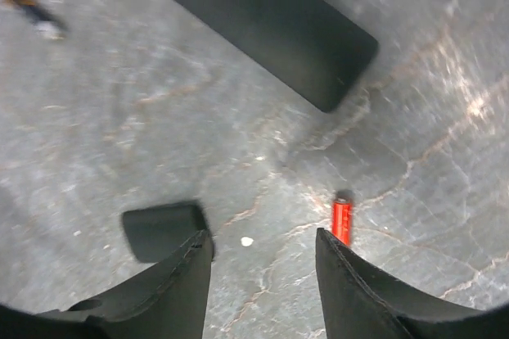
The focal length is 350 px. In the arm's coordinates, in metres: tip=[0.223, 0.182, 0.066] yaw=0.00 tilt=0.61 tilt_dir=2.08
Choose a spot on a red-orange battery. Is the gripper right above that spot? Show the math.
Red-orange battery: pixel (341, 223)
Going straight down, the gripper lands at: (296, 194)
Error right in the picture ≈ 0.027 m
Error up in the picture ≈ -0.011 m
Picture right, in the arm's axes = (cos(yaw), sin(yaw)) = (cos(0.00), sin(0.00)) = (1.000, 0.000)
Picture up, in the arm's axes = (-sin(yaw), cos(yaw)) = (0.000, 1.000)
Move = error right × picture right + error up × picture up = 0.027 × (1.000, 0.000) + (-0.011) × (0.000, 1.000) = (0.027, -0.011) m
Target = tip + move = (0.223, 0.182) + (0.027, -0.011) = (0.250, 0.171) m
Distance to move = √(0.027² + (-0.011)²) = 0.029 m
Lined up (within 0.02 m)? 0.029 ≥ 0.02, so no
